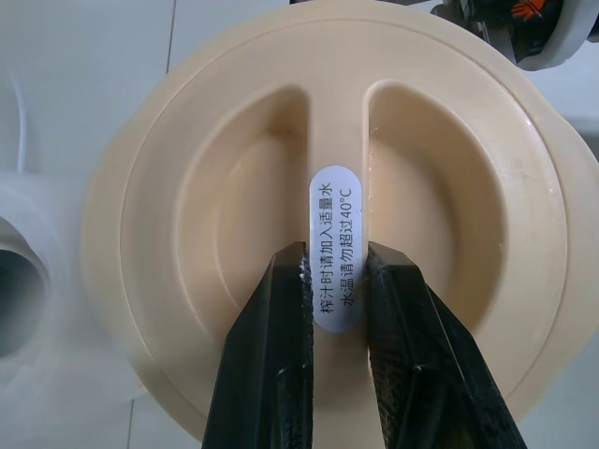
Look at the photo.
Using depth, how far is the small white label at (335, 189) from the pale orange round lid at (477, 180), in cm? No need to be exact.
4
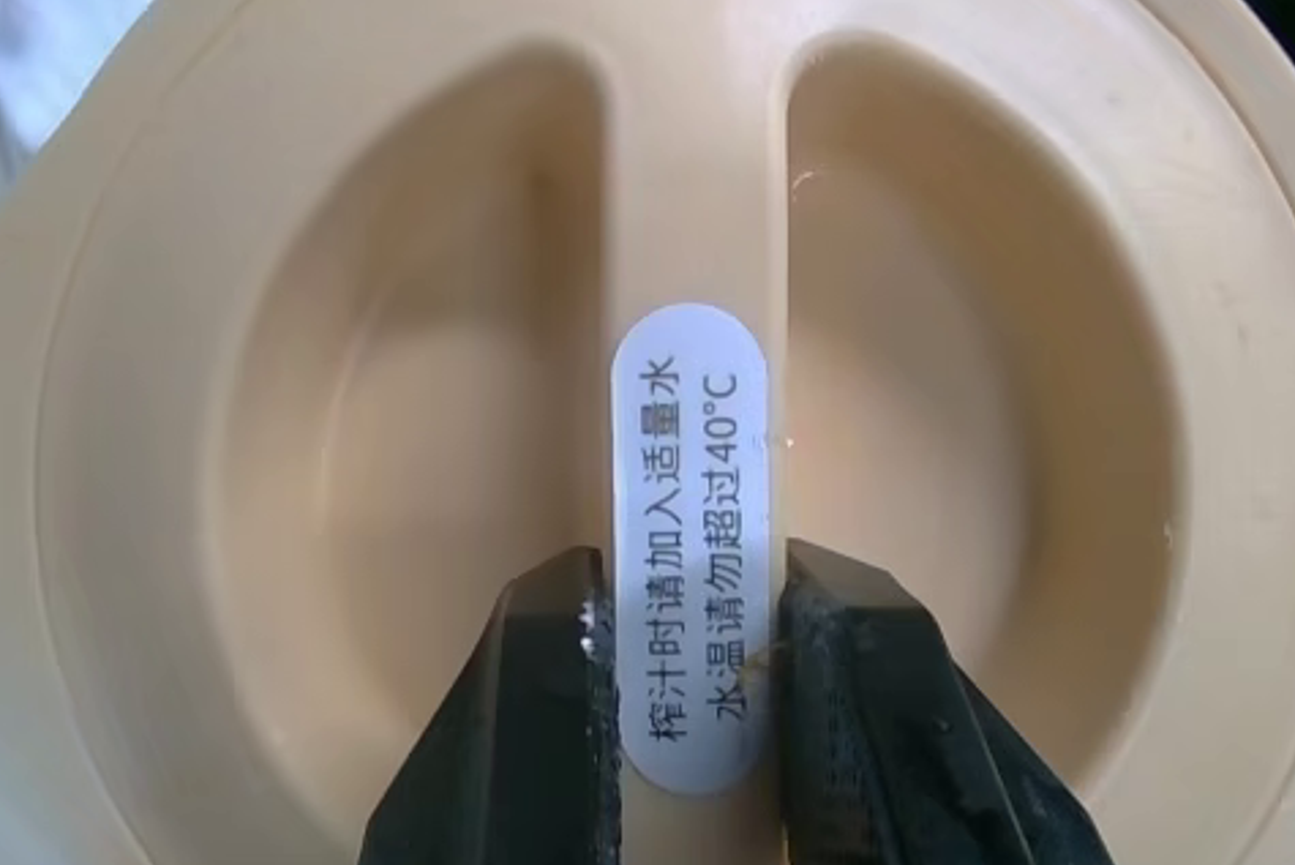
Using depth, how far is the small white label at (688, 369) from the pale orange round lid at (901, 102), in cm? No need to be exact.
4
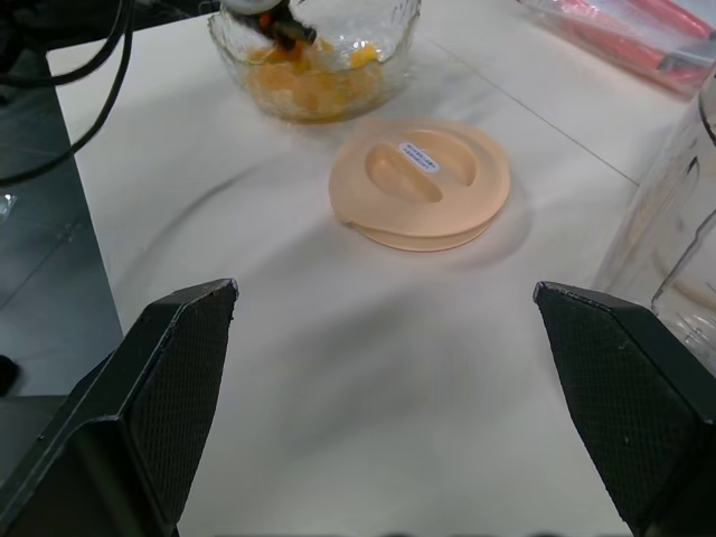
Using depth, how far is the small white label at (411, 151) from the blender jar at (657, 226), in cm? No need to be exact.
20
